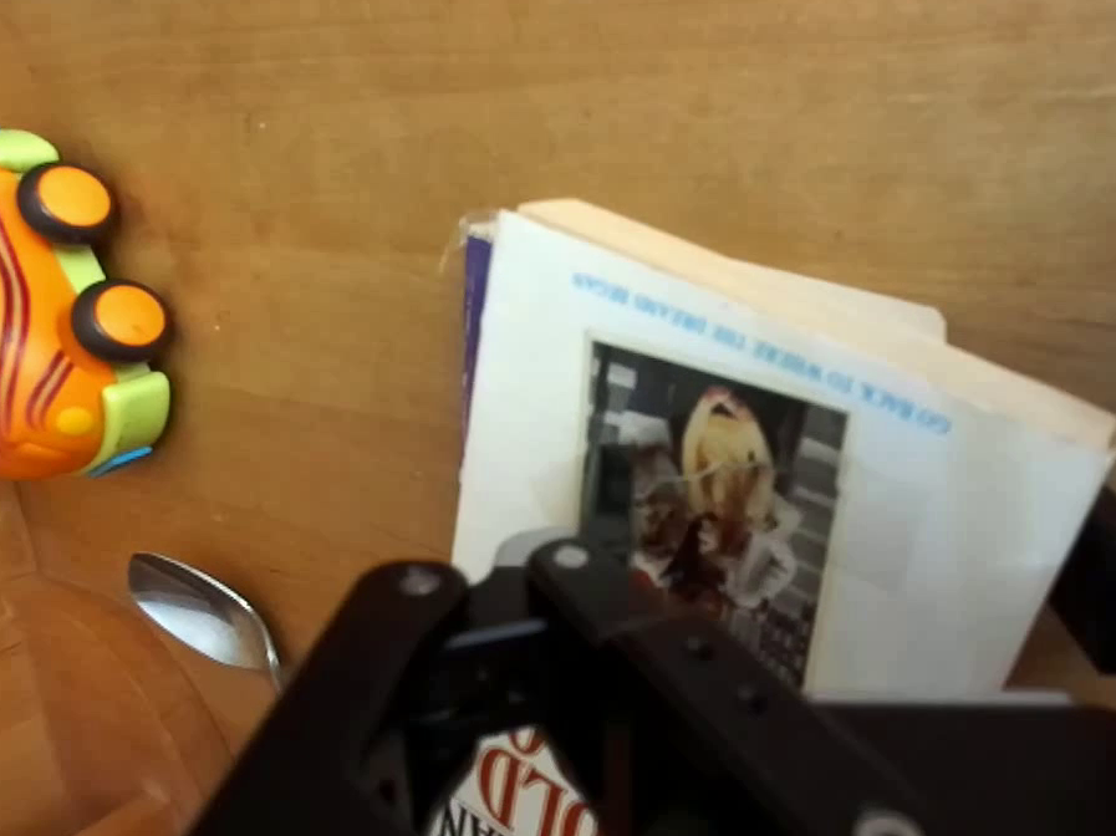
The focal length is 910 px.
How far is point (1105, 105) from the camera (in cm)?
15.2
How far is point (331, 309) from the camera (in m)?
0.273
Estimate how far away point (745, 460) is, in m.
0.139
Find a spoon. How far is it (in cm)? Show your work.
Location: (200, 610)
Opposite edges: (128, 569), (278, 657)
Size in the image = √((278 - 128)² + (657 - 569)²) = 174 px
Physical size ≈ 6.7 cm
Depth = focal length · physical size / size in the image = 910 · 6.7 / 174 = 35.0 cm
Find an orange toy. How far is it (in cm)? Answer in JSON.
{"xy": [8, 317], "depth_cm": 28.8}
